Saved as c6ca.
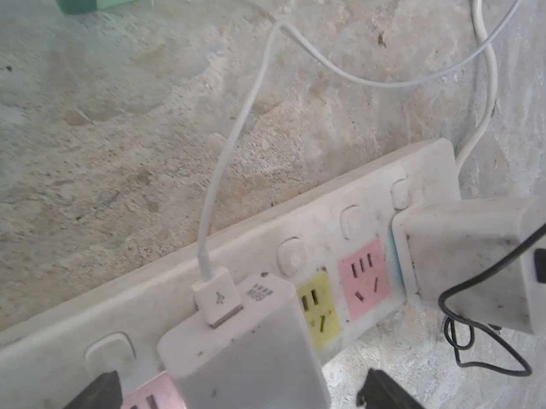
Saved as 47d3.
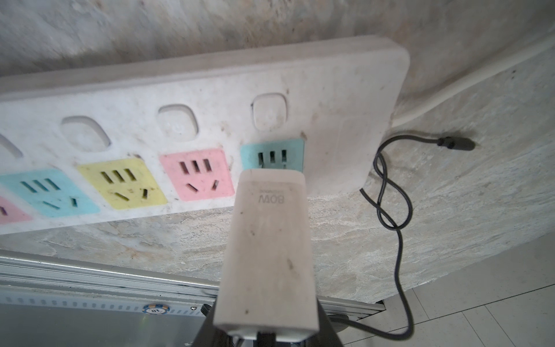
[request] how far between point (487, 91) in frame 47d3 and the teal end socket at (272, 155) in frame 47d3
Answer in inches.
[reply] about 5.8 inches
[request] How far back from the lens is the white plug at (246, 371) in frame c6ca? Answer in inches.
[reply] about 3.6 inches
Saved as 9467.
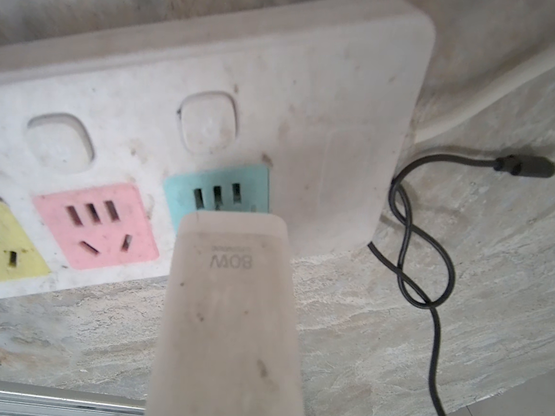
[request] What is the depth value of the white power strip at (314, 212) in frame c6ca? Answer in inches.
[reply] about 5.6 inches
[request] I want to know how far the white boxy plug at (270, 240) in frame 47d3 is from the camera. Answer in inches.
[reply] about 3.0 inches
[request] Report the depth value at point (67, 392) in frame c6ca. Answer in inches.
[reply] about 3.4 inches
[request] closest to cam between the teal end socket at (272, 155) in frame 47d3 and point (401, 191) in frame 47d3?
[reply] the teal end socket at (272, 155) in frame 47d3
